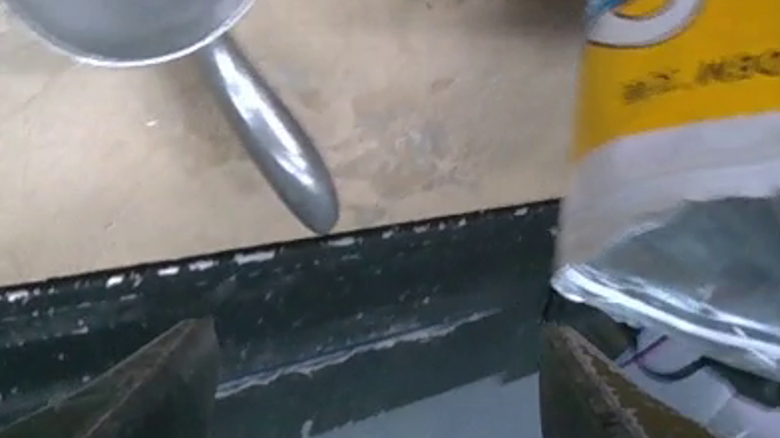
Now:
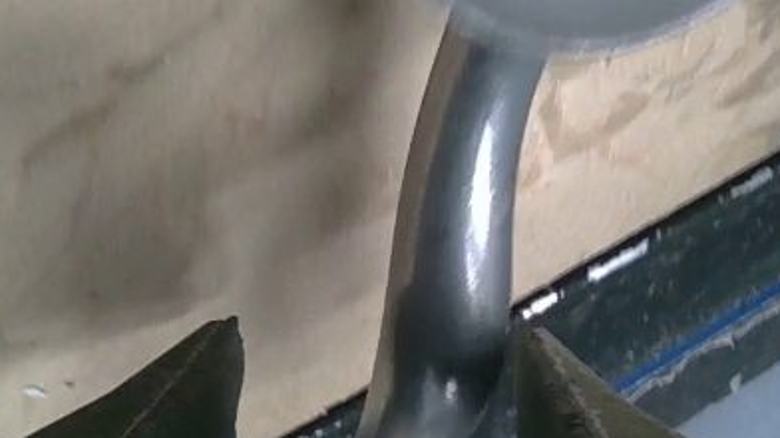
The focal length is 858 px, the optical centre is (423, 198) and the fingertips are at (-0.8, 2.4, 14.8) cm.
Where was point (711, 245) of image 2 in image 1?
[310, 281]
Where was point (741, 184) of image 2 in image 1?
[335, 240]
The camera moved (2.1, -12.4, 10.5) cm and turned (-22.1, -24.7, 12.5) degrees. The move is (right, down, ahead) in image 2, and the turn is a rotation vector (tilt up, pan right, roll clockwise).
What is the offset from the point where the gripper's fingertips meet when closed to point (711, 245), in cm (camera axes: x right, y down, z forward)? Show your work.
Match in image 1: (310, 281)
Lens distortion: small
Without the rotation = (310, 281) rotated by (22.1, 24.7, -12.5) degrees = (677, -83)
Disparity in y = -83 - 245 = -328 px
Pixels from centre = -83 - 198 = -281 px
Depth = (focal length * move down - pixels from centre * move ahead) / disparity = (858 * (-12.4) - (-281) * 10.5) / (-328) = (-10639.2 - (-2950.5)) / (-328) = -7688.7 / (-328) = 23.4 cm
Right of the camera = (x - centre x) * depth / focal length = (711 - 423) * 23.4 / 858 = 7.9 cm
Down from the camera = (y - centre y) * depth / focal length = (245 - 198) * 23.4 / 858 = 1.3 cm
Offset = (right, down, depth) - fingertips = (7.9, 1.3, 23.4) - (-0.8, 2.4, 14.8) = (8.7, -1.1, 8.6) cm
Between the fingers? no
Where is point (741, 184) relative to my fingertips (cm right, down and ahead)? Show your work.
Match in image 1: (335, 240)
Lens distortion: small
Without the rotation = (335, 240) rotated by (22.1, 24.7, -12.5) degrees = (696, -136)
Disparity in y = -136 - 184 = -320 px
Pixels from centre = -136 - 198 = -334 px
Depth = (focal length * move down - pixels from centre * move ahead) / disparity = (858 * (-12.4) - (-334) * 10.5) / (-320) = (-10639.2 - (-3507)) / (-320) = -7132.2 / (-320) = 22.3 cm
Right of the camera = (x - centre x) * depth / focal length = (741 - 423) * 22.3 / 858 = 8.3 cm
Down from the camera = (y - centre y) * depth / focal length = (184 - 198) * 22.3 / 858 = -0.4 cm
Offset = (right, down, depth) - fingertips = (8.3, -0.4, 22.3) - (-0.8, 2.4, 14.8) = (9.1, -2.8, 7.5) cm
Between the fingers? no
